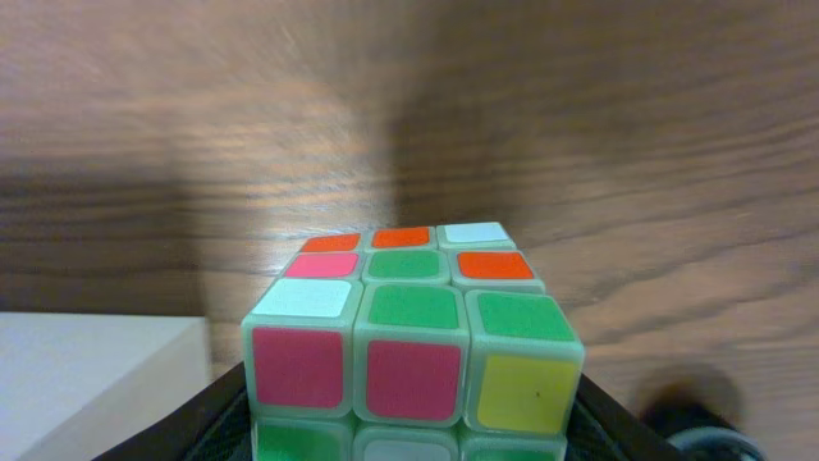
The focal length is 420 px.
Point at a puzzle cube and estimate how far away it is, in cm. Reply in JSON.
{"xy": [297, 325], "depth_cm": 7.2}
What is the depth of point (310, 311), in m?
0.076
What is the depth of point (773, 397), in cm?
18.6
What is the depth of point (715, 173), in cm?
17.1
